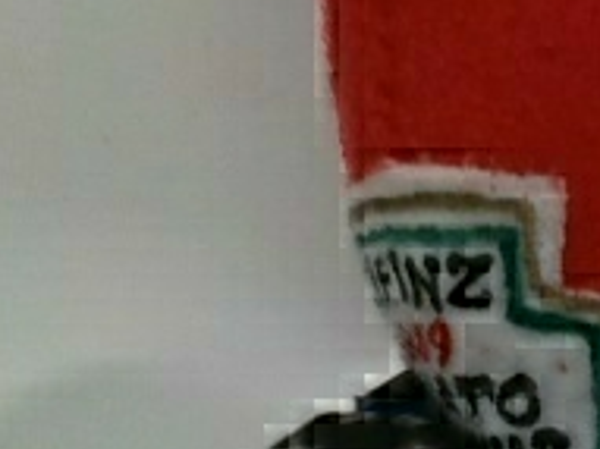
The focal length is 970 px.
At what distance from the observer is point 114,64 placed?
24.4 cm

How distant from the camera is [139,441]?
0.794 ft

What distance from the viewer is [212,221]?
0.239 metres

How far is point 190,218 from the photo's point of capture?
0.240m

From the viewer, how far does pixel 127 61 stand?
0.798 ft

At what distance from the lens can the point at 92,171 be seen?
0.245 meters

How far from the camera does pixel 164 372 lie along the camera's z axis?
0.242 meters

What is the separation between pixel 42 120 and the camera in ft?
0.810

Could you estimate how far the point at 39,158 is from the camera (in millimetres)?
247
